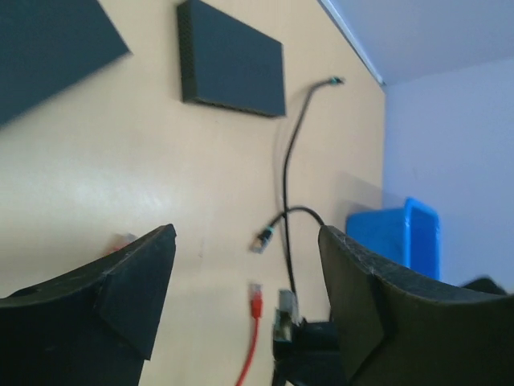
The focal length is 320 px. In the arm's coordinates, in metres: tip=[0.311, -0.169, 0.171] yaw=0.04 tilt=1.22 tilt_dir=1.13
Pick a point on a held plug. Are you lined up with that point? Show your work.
Held plug: at (287, 315)
Going straight down, the gripper lands at: (92, 231)
Gap right in the picture ~ 0.015 m
Gap up in the picture ~ -0.041 m
Picture right, in the arm's axes = (cos(yaw), sin(yaw)) = (cos(0.04), sin(0.04)) = (0.999, 0.040)
Picture up, in the arm's axes = (-sin(yaw), cos(yaw)) = (-0.040, 0.999)
Move = gap right * picture right + gap up * picture up = 0.015 * (0.999, 0.040) + (-0.041) * (-0.040, 0.999) = (0.017, -0.040) m
Goal = tip + move = (0.311, -0.169) + (0.017, -0.040) = (0.328, -0.209) m
Length of the move = sqrt(0.017**2 + (-0.040)**2) = 0.043 m
Lined up (within 0.02 m)? 0.043 >= 0.02, so no
